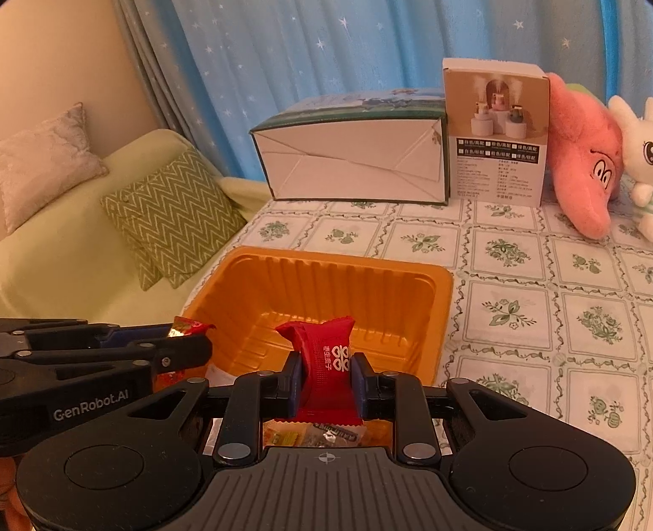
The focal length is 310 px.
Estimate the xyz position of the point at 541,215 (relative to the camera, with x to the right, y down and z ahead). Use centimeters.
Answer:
(28.3, -7.0, 34.4)

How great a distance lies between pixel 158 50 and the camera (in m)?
0.892

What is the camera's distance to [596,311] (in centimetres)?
22.3

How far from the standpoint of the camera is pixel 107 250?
0.941 m

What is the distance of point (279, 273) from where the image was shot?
0.296 metres

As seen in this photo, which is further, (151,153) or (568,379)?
(151,153)

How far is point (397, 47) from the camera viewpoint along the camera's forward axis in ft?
1.930

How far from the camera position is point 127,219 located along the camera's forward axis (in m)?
0.903

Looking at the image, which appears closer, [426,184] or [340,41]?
[426,184]

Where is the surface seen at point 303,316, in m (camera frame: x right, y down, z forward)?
(-0.023, 0.050, 0.310)

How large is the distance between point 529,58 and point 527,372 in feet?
1.880

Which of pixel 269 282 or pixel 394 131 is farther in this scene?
pixel 394 131

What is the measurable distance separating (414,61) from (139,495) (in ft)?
2.657

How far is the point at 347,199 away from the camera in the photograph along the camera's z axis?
17.88 inches

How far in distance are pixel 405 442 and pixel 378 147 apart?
1.242 ft

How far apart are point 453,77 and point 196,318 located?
37.9 centimetres

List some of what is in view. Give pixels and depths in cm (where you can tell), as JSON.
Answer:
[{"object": "clear yellowish wrapper", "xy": [283, 437]}, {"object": "plain red candy packet", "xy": [325, 364], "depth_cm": 13.5}]

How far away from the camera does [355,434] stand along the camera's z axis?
0.642 feet
